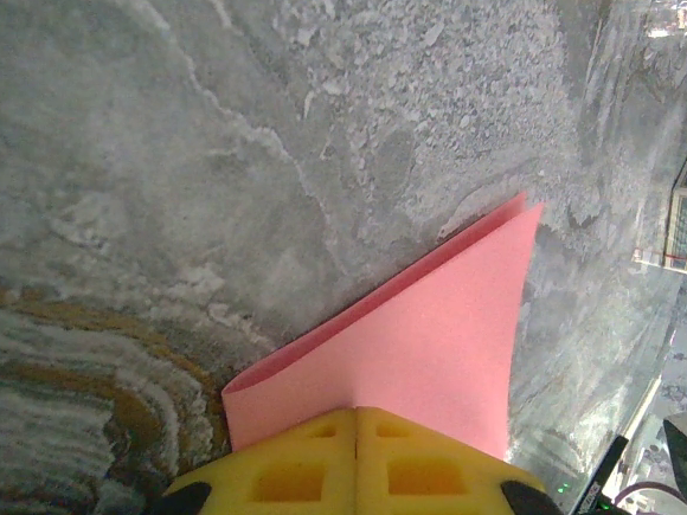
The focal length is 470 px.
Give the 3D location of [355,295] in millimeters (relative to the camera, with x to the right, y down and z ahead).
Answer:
(2, 7, 85)

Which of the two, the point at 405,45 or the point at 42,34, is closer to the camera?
the point at 42,34

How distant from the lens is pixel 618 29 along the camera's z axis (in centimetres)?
14.6

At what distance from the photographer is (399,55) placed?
76 mm

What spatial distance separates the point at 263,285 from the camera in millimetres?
68

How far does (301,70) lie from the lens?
0.063 m

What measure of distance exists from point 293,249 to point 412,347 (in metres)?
0.044

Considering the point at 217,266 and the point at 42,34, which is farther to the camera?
the point at 217,266

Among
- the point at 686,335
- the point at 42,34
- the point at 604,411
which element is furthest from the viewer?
the point at 686,335

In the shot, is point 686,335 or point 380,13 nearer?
point 380,13

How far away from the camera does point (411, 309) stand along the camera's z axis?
0.097 m

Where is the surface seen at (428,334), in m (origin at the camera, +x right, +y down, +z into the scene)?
(0.019, 0.017, 0.105)

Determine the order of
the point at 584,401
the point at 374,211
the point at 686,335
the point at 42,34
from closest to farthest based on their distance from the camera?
the point at 42,34 < the point at 374,211 < the point at 584,401 < the point at 686,335

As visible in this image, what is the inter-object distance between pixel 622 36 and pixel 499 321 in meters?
0.104

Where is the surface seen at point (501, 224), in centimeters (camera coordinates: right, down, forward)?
(4.1, -0.9, 12.0)

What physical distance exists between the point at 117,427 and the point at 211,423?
1.4 centimetres

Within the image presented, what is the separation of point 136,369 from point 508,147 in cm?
9.5

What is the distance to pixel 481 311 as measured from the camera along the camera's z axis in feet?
0.401

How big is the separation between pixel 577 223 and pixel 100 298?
0.538 ft

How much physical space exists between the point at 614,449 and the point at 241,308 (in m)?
0.489

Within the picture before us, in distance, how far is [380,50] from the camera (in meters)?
0.072

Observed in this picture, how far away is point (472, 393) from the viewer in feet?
0.432

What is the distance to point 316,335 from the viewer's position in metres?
0.079
